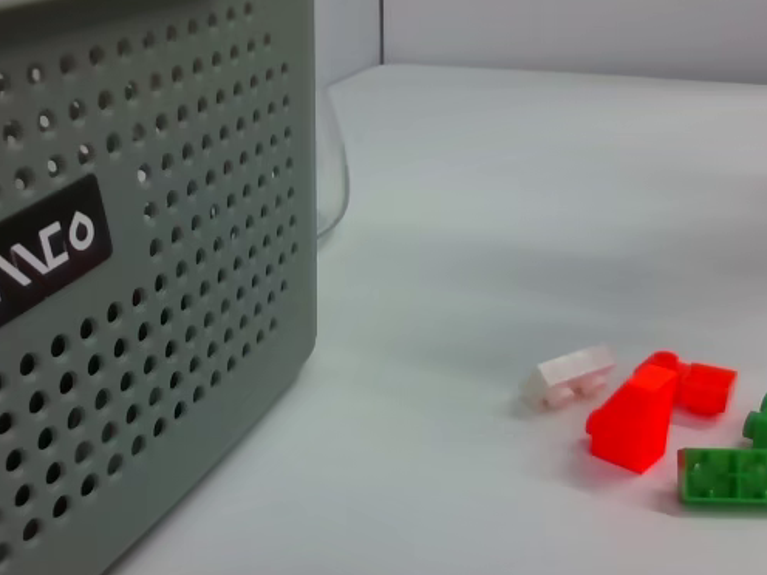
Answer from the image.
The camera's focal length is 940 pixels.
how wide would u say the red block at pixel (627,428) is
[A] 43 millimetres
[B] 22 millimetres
B
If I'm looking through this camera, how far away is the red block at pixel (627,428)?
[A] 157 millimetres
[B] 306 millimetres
B
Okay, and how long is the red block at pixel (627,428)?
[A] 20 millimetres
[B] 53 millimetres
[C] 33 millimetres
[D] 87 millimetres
C
